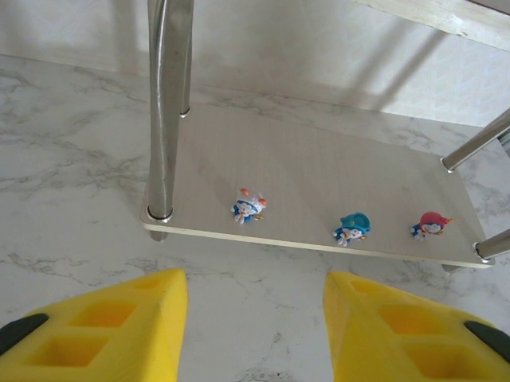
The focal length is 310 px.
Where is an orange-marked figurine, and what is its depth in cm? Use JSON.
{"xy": [249, 207], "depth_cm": 34.1}
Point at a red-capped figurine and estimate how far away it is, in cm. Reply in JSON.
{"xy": [430, 226], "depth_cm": 40.9}
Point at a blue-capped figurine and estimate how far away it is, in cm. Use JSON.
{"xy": [351, 228], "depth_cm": 36.4}
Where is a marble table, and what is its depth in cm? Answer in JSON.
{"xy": [72, 151], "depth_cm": 42.8}
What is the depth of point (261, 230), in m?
0.373
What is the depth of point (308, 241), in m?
0.383
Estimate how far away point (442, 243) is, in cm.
44.4
